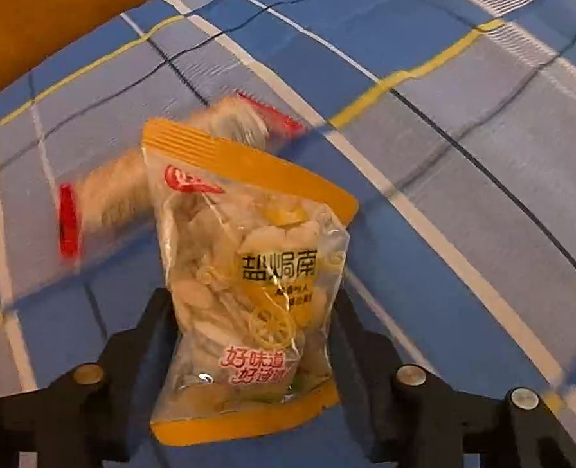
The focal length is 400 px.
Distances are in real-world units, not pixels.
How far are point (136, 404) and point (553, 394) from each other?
137 mm

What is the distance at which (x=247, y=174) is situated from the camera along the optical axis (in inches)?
4.46

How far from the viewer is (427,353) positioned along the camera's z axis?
0.130 meters

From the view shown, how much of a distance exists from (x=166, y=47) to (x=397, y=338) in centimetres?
22.4

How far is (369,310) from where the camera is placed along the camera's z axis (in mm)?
141

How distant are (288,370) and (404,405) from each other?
3.5cm

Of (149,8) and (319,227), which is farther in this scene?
(149,8)

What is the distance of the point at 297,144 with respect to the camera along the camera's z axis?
0.182 meters

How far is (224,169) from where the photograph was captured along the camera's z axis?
0.111 meters

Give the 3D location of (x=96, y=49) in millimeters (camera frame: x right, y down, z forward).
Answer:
(-144, -139, 251)

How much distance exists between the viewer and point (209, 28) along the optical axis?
23.8 cm

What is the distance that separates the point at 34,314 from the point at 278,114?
14.8 cm

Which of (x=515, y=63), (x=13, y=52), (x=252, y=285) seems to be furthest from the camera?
(x=13, y=52)

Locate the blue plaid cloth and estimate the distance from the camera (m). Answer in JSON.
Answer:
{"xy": [507, 197], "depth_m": 0.155}

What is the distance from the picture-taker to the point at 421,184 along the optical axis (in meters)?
0.164

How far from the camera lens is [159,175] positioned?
0.347 feet

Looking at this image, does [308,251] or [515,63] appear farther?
[515,63]

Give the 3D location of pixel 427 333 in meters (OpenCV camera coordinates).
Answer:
(0.051, 0.036, 0.134)
